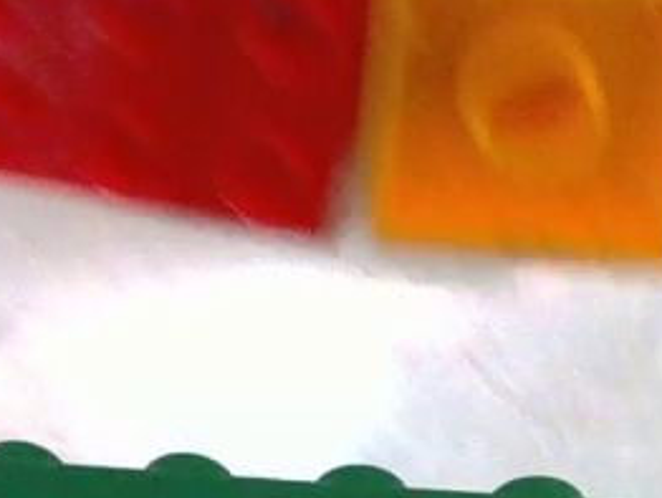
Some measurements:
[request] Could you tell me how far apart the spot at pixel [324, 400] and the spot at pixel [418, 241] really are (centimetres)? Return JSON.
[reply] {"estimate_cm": 4.4}
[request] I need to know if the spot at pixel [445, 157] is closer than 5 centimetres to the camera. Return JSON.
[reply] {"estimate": false}
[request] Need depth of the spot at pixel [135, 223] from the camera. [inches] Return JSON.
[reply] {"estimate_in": 5.3}
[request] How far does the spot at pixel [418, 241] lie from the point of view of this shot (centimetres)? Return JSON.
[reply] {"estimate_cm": 10.7}
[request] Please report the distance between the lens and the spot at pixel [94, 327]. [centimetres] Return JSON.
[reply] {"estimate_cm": 14.2}
